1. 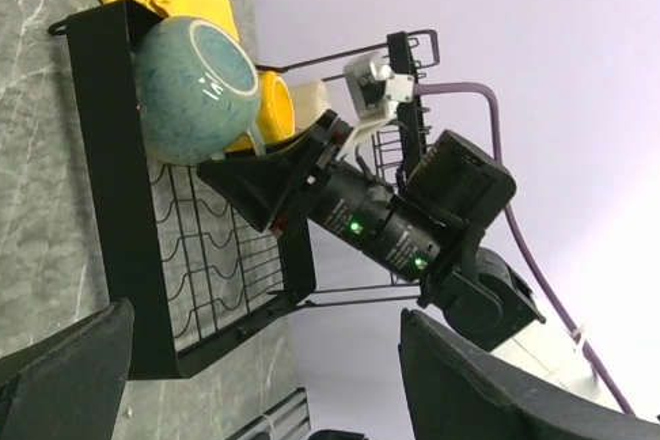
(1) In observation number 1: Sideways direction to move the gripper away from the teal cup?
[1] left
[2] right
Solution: 2
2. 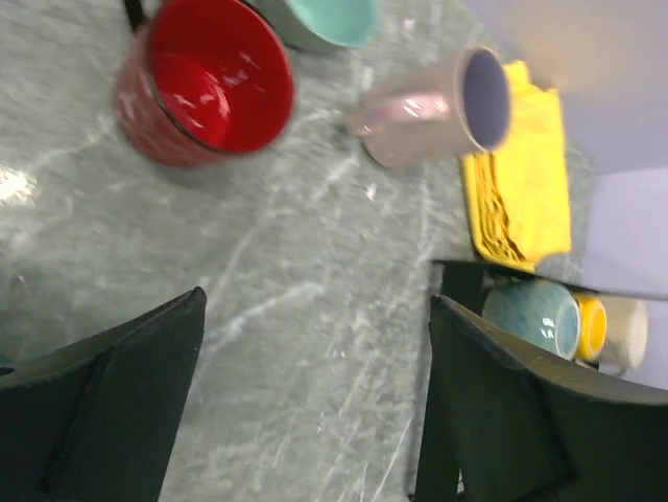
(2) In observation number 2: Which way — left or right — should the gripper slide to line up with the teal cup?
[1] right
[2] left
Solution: 1
